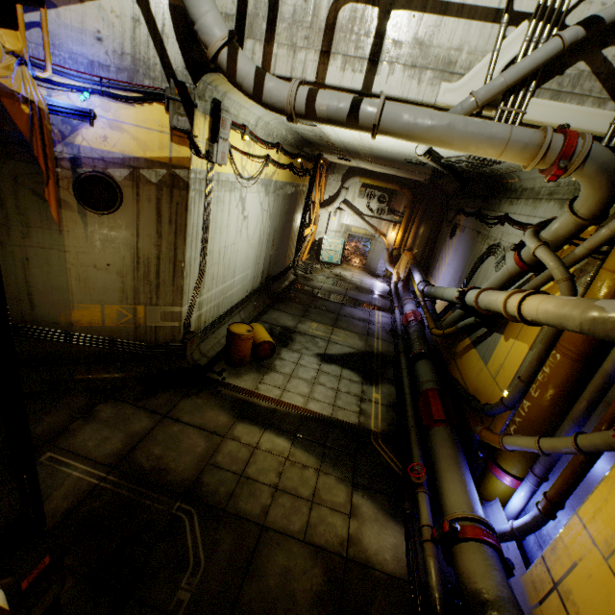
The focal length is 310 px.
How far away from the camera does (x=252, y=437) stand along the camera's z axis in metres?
7.12

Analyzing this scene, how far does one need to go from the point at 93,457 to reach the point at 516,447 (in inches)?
309

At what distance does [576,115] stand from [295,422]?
804cm

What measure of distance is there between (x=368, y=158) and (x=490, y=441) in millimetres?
12914

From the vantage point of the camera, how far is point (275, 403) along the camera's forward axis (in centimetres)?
832

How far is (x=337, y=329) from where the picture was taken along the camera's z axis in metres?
13.5

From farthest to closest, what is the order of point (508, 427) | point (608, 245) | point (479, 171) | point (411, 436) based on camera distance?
1. point (479, 171)
2. point (411, 436)
3. point (508, 427)
4. point (608, 245)

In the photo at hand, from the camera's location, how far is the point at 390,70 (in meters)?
5.21

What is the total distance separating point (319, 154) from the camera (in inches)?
699

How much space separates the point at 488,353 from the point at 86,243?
407 inches

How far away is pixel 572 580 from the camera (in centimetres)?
438

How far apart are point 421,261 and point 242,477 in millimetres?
19278

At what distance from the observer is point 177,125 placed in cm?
593

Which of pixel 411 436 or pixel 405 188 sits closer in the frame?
pixel 411 436

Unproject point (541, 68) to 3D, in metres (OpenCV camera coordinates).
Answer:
(3.56, -3.63, 4.68)

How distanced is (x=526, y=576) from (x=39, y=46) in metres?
12.0

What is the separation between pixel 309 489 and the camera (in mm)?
6230

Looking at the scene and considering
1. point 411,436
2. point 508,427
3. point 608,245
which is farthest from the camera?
point 411,436

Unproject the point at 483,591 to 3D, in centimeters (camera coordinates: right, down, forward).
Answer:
(252, 406, 439)

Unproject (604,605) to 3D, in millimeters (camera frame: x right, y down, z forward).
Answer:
(3744, 3756, 3871)

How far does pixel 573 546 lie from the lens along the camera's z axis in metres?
4.52

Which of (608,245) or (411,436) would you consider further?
(411,436)
